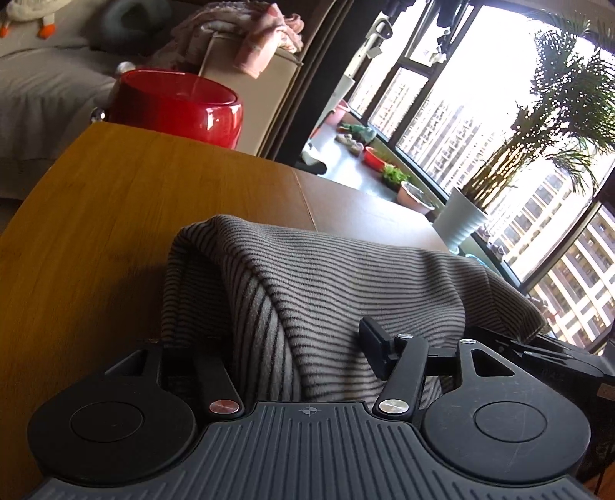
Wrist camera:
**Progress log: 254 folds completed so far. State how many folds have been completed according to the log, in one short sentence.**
The log says 254 folds have been completed.

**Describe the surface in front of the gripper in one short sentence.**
It is a brown wooden tabletop.

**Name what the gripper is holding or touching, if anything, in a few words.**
A grey striped cloth

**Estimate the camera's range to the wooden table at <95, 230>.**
Roughly 0.5 ft from the viewpoint.

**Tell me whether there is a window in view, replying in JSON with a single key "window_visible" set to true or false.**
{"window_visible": true}

